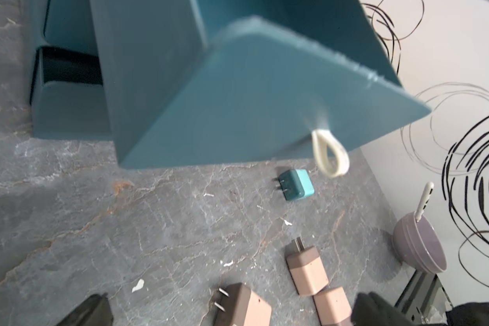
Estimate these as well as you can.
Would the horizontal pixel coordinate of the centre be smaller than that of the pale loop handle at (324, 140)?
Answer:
yes
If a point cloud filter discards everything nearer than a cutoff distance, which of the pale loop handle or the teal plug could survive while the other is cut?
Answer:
the teal plug
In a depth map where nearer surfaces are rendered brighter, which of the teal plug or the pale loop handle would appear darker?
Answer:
the teal plug
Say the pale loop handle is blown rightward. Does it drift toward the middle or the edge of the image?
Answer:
the edge
